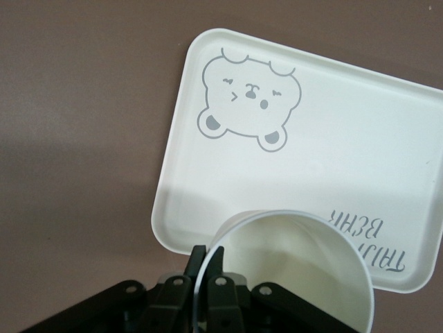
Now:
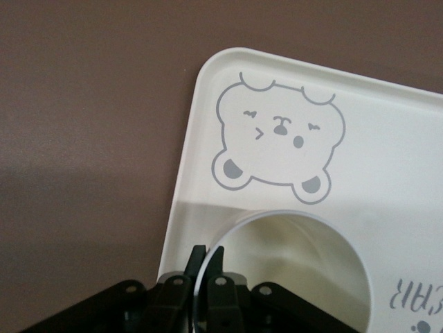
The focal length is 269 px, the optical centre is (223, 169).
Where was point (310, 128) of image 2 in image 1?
[274, 94]
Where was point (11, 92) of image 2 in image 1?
[44, 57]
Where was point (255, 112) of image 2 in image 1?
[231, 80]
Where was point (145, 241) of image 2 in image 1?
[146, 173]
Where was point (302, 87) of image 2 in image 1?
[269, 62]
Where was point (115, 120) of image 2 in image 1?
[124, 82]
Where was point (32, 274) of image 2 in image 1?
[64, 194]
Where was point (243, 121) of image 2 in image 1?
[222, 86]
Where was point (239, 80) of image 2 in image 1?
[220, 54]
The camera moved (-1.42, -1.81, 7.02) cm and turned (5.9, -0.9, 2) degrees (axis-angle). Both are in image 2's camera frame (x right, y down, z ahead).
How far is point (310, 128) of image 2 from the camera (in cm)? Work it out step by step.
Same point in image 1: (274, 94)
Lens distortion: small
Without the rotation = (274, 94) rotated by (-5.9, 0.9, -2) degrees = (275, 121)
Shift in x = 275 - 310 = -35 px
Pixels from centre = 275 - 223 = 52 px
Depth = (focal length * move right - pixels from centre * move ahead) / shift = (269 * (-1.42) - 52 * 7.02) / (-35) = (-381.98 - 365.04) / (-35) = -747.02 / (-35) = 21.3 cm
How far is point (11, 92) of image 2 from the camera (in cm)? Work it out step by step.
Same point in image 1: (44, 57)
Lens distortion: small
Without the rotation = (44, 57) rotated by (-5.9, 0.9, -2) degrees = (53, 95)
Shift in x = 53 - 11 = 42 px
Pixels from centre = 53 - 223 = -170 px
Depth = (focal length * move right - pixels from centre * move ahead) / shift = (269 * (-1.42) - (-170) * 7.02) / 42 = (-381.98 - (-1193.4)) / 42 = 811.42 / 42 = 19.3 cm
